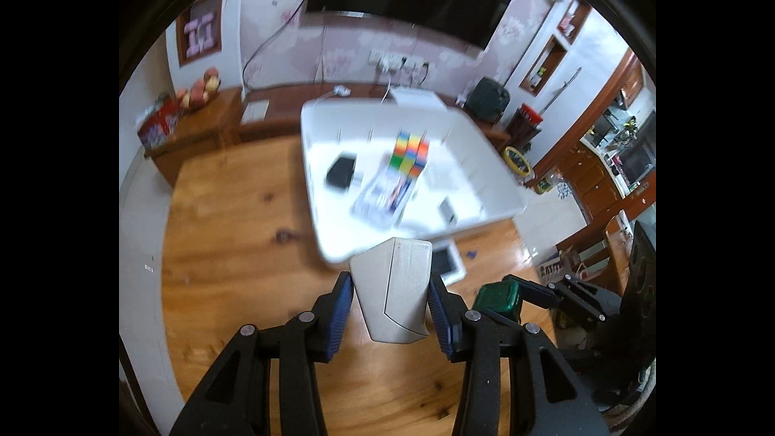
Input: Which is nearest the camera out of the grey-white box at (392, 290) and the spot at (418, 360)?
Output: The grey-white box at (392, 290)
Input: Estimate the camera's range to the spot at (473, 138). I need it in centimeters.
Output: 34.3 centimeters
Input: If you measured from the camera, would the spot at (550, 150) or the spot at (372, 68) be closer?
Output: The spot at (372, 68)
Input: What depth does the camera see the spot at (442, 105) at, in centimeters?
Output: 102.1 centimeters
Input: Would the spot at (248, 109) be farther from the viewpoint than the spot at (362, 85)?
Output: Nope
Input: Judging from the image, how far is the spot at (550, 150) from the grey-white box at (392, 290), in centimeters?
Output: 187.8 centimeters
